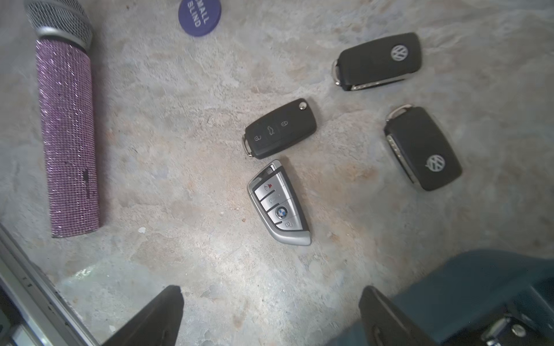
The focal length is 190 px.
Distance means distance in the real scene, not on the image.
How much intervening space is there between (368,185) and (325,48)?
135 mm

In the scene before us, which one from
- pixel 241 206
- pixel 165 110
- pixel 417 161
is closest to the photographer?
pixel 417 161

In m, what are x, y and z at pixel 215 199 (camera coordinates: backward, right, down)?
(-0.208, -0.057, 0.016)

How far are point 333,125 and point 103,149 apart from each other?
269mm

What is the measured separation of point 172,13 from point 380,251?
0.329m

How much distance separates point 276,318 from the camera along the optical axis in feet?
0.627

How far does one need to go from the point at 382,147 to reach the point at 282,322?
7.23 inches

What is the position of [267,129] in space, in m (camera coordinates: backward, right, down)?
(-0.185, -0.002, -0.047)

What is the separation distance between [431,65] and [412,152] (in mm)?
84

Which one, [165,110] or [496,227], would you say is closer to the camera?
[496,227]

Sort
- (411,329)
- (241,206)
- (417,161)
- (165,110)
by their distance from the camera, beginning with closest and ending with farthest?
(411,329), (417,161), (241,206), (165,110)

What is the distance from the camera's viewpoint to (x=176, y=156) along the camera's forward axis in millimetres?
219

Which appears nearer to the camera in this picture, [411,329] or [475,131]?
[411,329]

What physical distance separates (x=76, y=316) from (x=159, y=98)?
26.2 cm

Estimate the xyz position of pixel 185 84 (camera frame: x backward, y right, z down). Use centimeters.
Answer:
(-22.1, -9.5, -10.5)

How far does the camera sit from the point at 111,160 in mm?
234

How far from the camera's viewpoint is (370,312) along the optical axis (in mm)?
84

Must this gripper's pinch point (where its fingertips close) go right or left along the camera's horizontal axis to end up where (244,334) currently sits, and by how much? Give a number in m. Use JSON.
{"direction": "left", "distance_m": 0.025}

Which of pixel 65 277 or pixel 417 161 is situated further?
pixel 65 277

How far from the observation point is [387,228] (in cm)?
17.7

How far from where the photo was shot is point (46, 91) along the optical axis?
207 millimetres

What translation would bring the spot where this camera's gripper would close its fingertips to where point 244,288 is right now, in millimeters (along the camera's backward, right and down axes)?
(-103, -25, 49)

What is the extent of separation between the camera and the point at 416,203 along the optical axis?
6.83 inches

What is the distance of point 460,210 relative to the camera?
167mm

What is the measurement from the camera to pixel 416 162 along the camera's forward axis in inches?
6.27

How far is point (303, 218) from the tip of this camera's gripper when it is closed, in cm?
9.3

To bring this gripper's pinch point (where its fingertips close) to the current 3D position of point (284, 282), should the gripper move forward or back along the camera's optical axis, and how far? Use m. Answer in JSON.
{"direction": "forward", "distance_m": 0.096}
